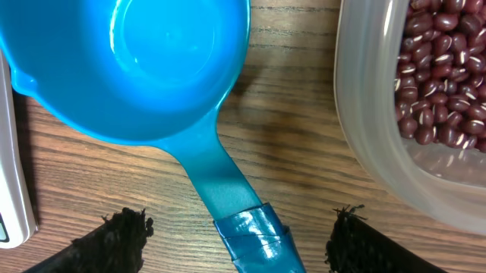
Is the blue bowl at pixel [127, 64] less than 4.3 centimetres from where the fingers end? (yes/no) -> no
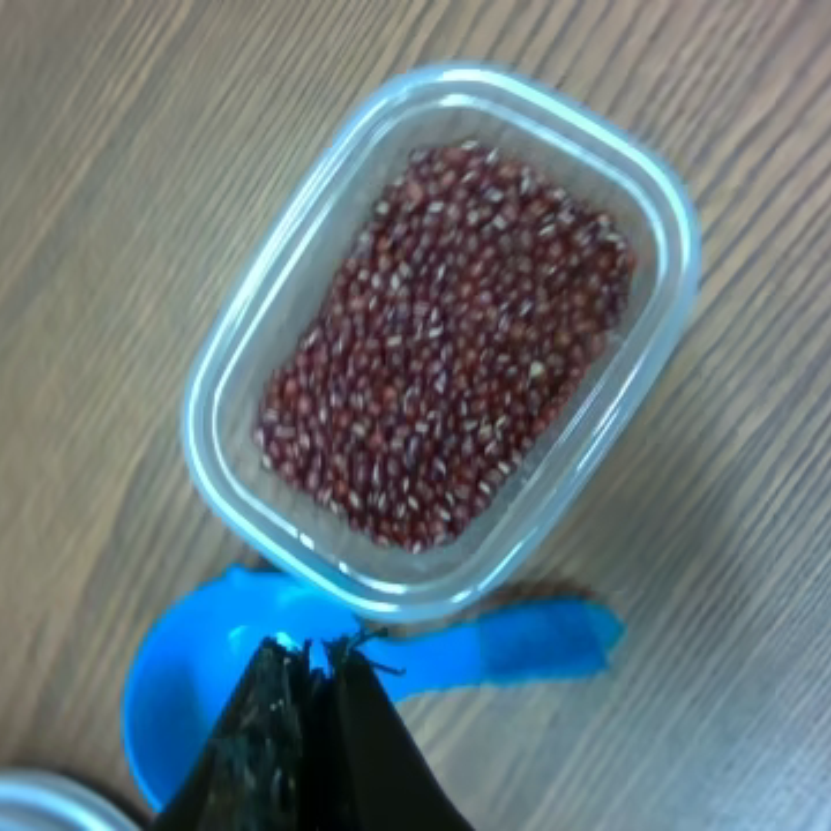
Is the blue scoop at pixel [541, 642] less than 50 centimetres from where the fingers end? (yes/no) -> yes
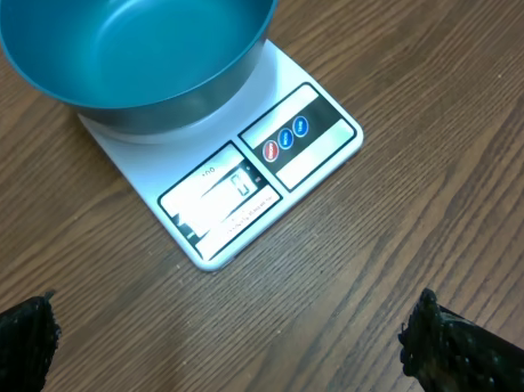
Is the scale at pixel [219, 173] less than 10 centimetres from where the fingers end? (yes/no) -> no
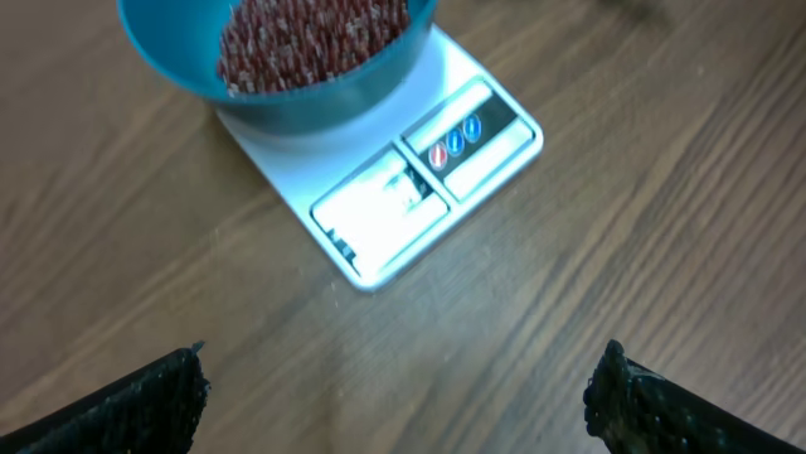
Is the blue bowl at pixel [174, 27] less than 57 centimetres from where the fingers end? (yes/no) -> yes
